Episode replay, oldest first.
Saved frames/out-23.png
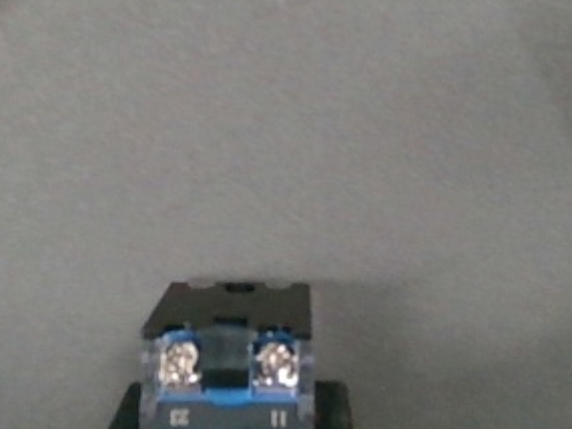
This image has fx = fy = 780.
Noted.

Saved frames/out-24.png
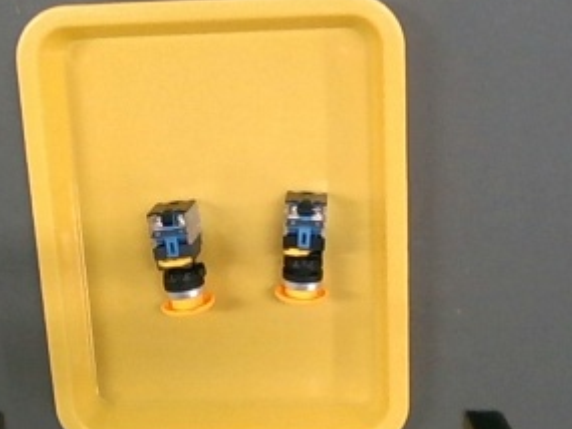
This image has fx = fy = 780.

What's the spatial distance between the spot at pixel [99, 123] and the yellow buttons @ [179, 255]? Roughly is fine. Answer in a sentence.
The spot at pixel [99, 123] and the yellow buttons @ [179, 255] sit about 116 millimeters from each other.

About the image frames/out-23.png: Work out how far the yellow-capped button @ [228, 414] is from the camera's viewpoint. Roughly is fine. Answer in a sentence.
Measured from the camera, the yellow-capped button @ [228, 414] is 131 millimeters away.

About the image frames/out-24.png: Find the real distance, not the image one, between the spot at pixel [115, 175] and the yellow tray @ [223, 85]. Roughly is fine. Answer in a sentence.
The distance separating the spot at pixel [115, 175] and the yellow tray @ [223, 85] is roughly 106 millimeters.

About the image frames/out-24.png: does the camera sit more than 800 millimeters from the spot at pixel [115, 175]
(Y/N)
N

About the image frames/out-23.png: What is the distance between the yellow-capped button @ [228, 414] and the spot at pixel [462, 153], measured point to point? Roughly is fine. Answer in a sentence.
The Euclidean distance from the yellow-capped button @ [228, 414] to the spot at pixel [462, 153] measures 71 millimeters.

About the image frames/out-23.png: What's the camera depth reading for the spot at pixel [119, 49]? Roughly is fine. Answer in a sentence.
The spot at pixel [119, 49] appears at a camera distance of 158 millimeters.

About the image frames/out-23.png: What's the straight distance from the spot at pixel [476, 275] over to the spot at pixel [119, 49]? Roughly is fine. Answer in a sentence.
The distance of the spot at pixel [476, 275] from the spot at pixel [119, 49] is about 88 millimeters.

